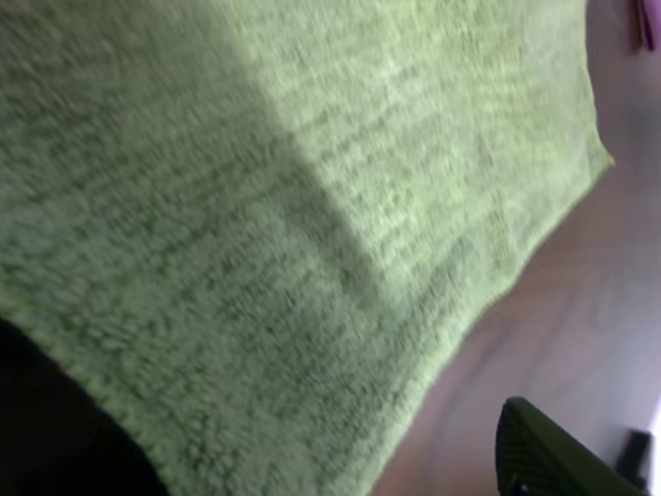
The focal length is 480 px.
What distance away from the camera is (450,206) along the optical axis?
0.160 m

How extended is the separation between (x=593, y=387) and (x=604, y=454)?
0.101 meters

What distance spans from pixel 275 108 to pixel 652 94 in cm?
52.3

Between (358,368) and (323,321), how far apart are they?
2.0 centimetres

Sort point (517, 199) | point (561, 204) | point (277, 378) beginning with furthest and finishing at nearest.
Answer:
point (561, 204)
point (517, 199)
point (277, 378)

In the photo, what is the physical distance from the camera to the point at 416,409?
0.151m

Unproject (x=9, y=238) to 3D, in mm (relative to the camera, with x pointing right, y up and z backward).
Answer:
(-45, 1, -70)

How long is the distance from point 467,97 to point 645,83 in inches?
15.33

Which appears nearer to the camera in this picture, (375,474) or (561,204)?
(375,474)

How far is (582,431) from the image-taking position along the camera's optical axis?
12.68 inches

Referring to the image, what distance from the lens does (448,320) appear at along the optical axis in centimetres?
16.2

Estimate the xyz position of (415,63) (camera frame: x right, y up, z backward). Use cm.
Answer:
(2.5, 5.5, -14.0)

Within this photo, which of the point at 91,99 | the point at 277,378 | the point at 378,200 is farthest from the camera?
the point at 378,200

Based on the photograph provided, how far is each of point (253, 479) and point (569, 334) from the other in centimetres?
24.7

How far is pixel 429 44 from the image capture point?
0.146 metres

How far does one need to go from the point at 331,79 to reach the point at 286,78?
0.015 metres

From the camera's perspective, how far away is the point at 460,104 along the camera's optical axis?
0.529 feet

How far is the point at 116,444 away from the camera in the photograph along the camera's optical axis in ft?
0.267

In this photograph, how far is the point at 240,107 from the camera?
97 millimetres

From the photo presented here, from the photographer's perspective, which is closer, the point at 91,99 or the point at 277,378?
the point at 91,99

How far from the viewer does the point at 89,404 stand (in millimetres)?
78

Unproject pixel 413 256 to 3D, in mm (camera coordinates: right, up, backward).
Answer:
(26, -2, -145)
